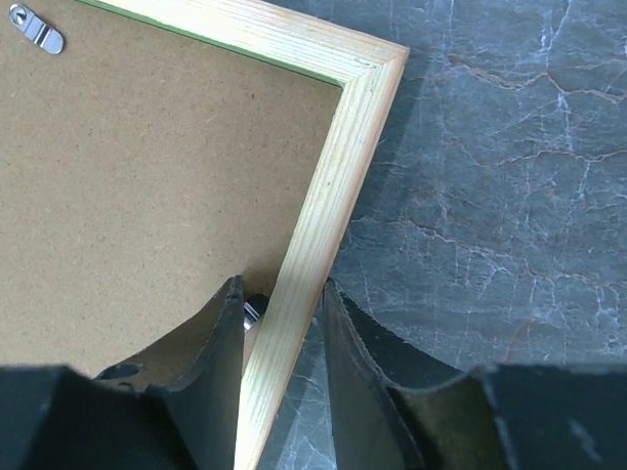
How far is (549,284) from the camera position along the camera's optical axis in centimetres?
15.3

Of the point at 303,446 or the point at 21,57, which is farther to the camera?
the point at 303,446

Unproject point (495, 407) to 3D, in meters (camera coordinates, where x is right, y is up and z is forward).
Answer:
(0.013, -0.012, 0.032)

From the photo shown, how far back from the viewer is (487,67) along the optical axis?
146mm

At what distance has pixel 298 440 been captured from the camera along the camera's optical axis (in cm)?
17.1

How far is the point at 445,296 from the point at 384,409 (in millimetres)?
116

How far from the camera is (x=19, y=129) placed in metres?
0.151

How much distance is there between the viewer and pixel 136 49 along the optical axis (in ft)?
0.481

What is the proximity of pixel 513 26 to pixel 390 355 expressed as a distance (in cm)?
11.9

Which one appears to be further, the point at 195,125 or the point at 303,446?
the point at 303,446

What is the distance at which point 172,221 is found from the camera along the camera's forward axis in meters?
0.155

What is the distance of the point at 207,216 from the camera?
0.506 ft

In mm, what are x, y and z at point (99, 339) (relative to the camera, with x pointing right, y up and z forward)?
(-81, -39, 162)

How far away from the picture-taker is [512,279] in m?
0.154

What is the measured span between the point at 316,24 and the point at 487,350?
0.124 m

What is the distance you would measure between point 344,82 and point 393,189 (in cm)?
4.0

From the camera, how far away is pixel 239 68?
14.7 centimetres

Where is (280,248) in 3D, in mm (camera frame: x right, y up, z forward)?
(-12, -5, 155)

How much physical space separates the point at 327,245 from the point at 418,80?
6.3cm

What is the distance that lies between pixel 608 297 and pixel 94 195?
0.180 metres

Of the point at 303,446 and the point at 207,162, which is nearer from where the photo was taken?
the point at 207,162
